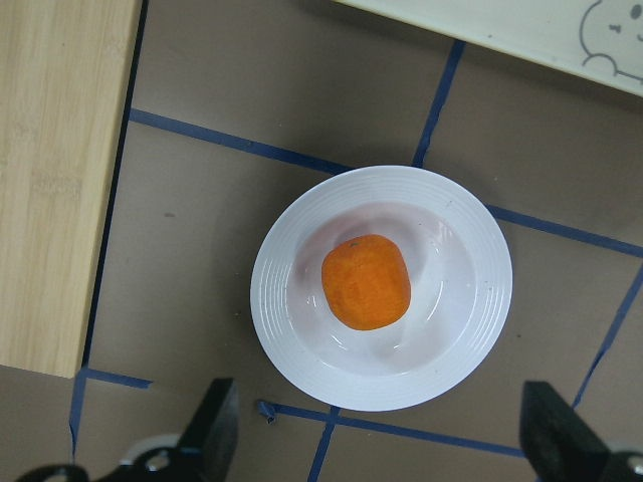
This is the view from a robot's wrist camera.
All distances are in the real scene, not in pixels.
Q: How far from point (86, 368) is point (76, 55)? A rough figure will do.
A: It comes to 28 cm.
Q: need distance point (147, 290) to point (230, 210)
A rough figure will do.
A: About 11 cm apart.
Q: Am I right that point (541, 393) is closer to the camera than point (86, 368), or not?
A: Yes.
Q: If I'm looking through this camera, how far away is point (76, 55)? A rough figure will do.
A: I'd say 35 cm.
Q: Tell me the distance between point (277, 370) and point (541, 393). A rough figure will do.
A: It's about 31 cm.
Q: Does point (277, 370) lie beyond 60 cm of the camera?
A: No.
Q: Less than 100 cm from the camera: is that where point (299, 326) is?
A: Yes.
Q: Give me the depth of point (147, 290). A rough figure will do.
A: The depth is 42 cm.
